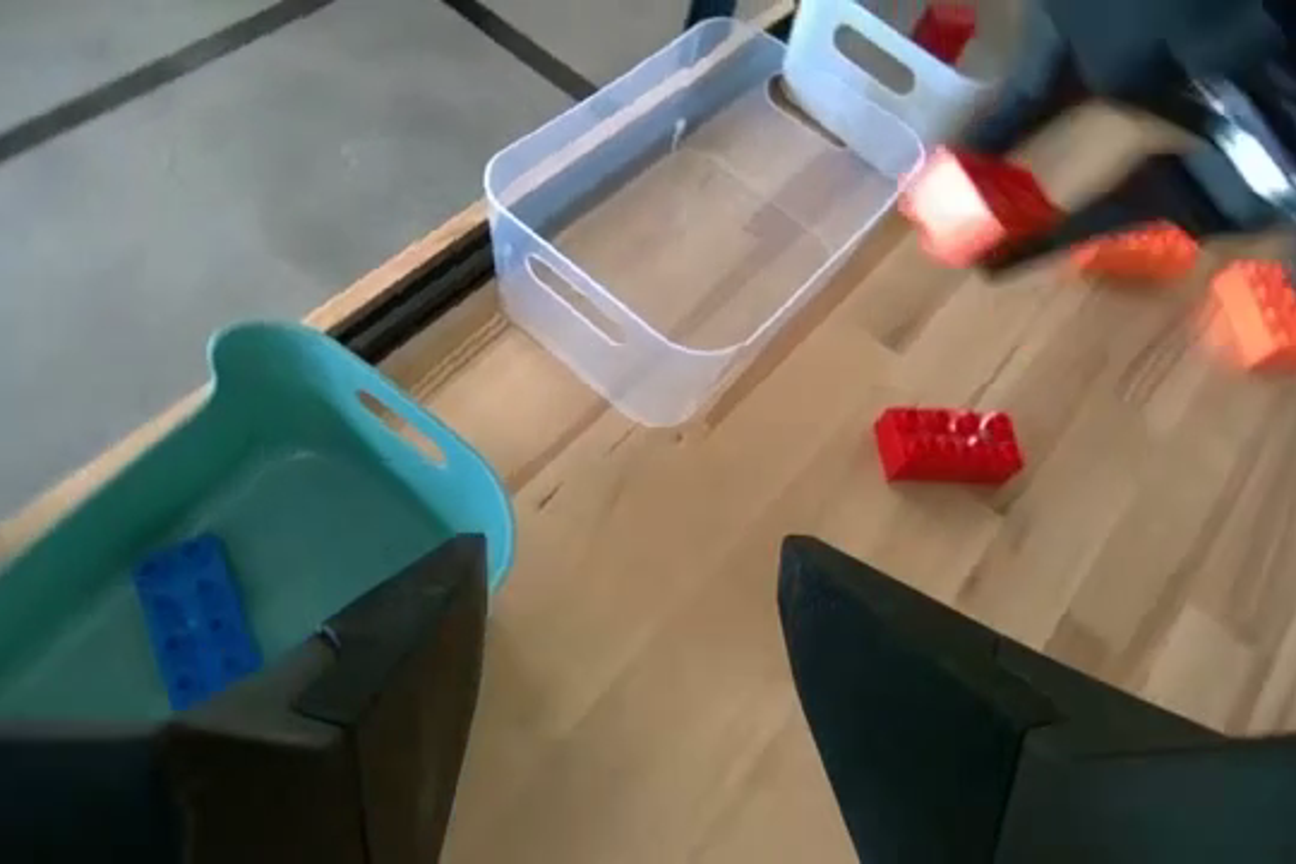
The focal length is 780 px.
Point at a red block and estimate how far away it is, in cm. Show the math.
Pixel: (942, 445)
Edges: (876, 441), (1017, 449)
Span in pixels = sqrt((1017 - 876)**2 + (449 - 441)**2) = 141 px
True span ~ 6.8 cm
Distance = focal length * true span / span in pixels = 780 * 6.8 / 141 = 37.6 cm
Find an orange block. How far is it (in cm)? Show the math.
Pixel: (1268, 325)
Edges: (1230, 264), (1292, 367)
Span in pixels = sqrt((1292 - 1230)**2 + (367 - 264)**2) = 120 px
True span ~ 6.9 cm
Distance = focal length * true span / span in pixels = 780 * 6.9 / 120 = 44.9 cm
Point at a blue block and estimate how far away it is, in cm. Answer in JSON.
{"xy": [183, 579], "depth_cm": 30.1}
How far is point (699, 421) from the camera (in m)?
0.390
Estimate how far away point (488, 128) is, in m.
1.603
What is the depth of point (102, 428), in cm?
121.9
